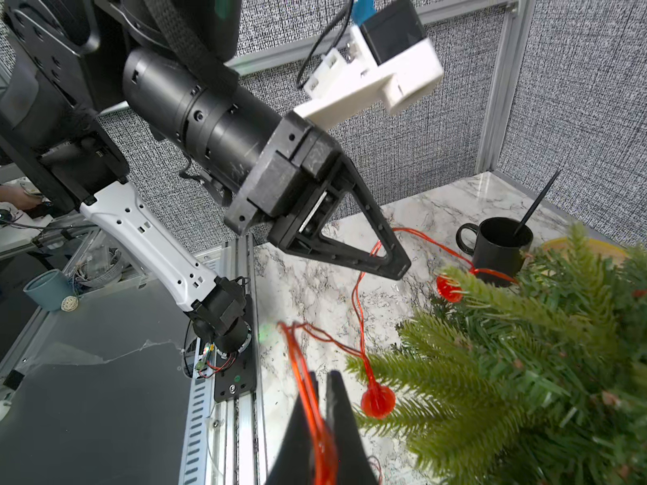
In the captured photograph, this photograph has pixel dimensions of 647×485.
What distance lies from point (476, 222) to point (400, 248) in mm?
601

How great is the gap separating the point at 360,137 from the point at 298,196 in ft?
2.01

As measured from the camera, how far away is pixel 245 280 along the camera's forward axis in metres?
0.67

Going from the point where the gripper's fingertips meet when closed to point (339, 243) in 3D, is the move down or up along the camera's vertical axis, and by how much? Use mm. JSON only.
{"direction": "up", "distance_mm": 48}

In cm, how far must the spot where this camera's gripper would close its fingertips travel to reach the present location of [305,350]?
44.2

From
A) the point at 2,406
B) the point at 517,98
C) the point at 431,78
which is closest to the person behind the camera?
the point at 431,78

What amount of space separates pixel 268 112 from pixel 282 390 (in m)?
0.43

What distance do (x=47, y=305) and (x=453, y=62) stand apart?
1.18 m

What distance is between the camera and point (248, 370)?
1.627ft

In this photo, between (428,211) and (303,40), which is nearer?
(303,40)

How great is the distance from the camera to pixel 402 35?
0.14 metres

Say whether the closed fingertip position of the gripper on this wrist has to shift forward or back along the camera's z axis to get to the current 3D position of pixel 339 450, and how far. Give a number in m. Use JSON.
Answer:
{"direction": "back", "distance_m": 0.033}

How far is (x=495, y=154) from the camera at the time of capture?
811 mm

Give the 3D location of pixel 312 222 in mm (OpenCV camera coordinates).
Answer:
(-7, -12, 168)

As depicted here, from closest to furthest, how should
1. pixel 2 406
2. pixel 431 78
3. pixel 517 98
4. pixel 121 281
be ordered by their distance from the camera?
pixel 431 78
pixel 2 406
pixel 517 98
pixel 121 281

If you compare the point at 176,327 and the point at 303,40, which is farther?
the point at 176,327

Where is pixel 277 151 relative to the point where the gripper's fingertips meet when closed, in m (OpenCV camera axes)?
(-0.023, -0.090, 0.035)

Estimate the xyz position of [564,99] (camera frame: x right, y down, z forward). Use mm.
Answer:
(526, -290, 587)

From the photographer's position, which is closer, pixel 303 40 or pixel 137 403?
pixel 137 403

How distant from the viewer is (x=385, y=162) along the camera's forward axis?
77.1 centimetres

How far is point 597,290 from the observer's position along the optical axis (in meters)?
0.15

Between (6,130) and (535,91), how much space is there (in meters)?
0.95

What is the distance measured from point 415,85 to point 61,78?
0.790ft

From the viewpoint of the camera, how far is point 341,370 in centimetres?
47.5

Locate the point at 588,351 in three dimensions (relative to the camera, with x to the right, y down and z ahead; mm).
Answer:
(140, 53, 145)

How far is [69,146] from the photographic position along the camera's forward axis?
0.33 metres

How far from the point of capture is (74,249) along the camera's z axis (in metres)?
1.11
